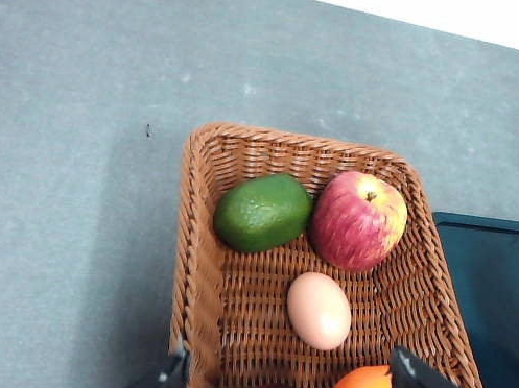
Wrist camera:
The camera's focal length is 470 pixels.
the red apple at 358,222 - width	7 centimetres
